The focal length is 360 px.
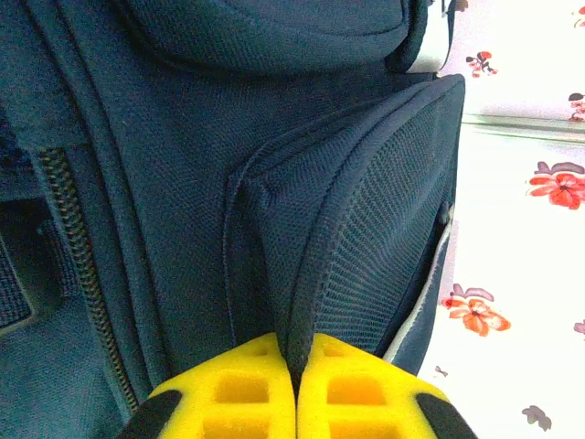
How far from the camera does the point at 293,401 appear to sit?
0.062 m

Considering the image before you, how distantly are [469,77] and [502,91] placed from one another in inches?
2.53

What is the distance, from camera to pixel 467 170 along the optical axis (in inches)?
28.63

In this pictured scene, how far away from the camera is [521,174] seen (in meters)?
0.675

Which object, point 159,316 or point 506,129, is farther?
point 506,129

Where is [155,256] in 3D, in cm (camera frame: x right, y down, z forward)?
(-3.3, 0.9, 8.5)

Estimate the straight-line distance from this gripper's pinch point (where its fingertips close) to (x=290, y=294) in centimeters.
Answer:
2.2

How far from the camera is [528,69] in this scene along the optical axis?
0.535 m

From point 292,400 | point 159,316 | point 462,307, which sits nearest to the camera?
point 292,400

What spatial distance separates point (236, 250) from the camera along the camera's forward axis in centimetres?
9.7

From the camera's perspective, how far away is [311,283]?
0.076 meters

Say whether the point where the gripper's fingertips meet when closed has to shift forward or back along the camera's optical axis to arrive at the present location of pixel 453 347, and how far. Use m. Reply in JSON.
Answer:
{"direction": "forward", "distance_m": 0.568}

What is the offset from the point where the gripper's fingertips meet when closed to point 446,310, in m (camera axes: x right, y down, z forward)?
(0.294, 0.145, 0.590)

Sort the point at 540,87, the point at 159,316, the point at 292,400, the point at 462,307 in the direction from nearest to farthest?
the point at 292,400 < the point at 159,316 < the point at 540,87 < the point at 462,307

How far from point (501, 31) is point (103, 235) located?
1.896 feet

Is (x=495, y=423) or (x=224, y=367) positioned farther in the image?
(x=495, y=423)

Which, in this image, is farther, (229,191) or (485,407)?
(485,407)

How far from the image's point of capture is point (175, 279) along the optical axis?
3.51 inches

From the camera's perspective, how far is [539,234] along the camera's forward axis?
0.639 meters

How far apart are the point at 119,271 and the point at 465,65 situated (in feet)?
2.089

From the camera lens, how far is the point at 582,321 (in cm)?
58.1

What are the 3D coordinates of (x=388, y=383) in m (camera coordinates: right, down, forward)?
(0.018, 0.031, 0.067)

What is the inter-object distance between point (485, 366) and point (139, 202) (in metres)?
0.718

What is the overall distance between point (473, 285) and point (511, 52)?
0.399m

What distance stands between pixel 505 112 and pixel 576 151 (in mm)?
140

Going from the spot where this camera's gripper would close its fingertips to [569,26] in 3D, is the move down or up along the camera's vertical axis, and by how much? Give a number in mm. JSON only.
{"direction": "up", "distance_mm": 268}

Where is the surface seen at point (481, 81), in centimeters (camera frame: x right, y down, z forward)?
(31.8, -23.1, 60.0)
